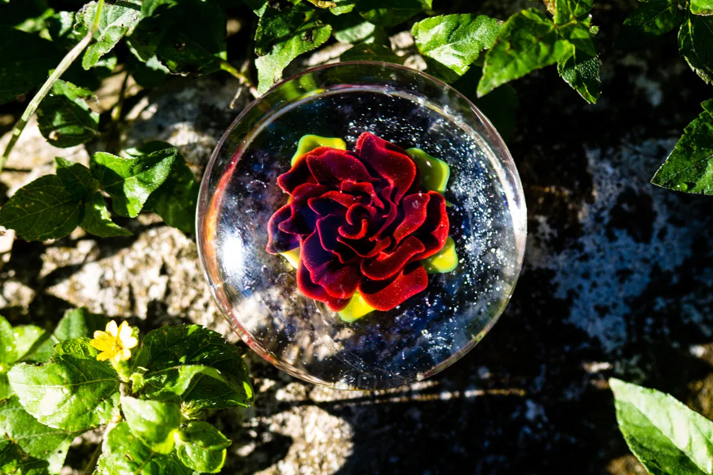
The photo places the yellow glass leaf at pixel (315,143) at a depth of 207 millimetres.
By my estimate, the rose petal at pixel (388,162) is 197 millimetres from the camera.
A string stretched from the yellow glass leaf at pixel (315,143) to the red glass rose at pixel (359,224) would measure 29 millimetres.
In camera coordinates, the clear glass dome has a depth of 205 millimetres.
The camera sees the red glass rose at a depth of 189 millimetres.
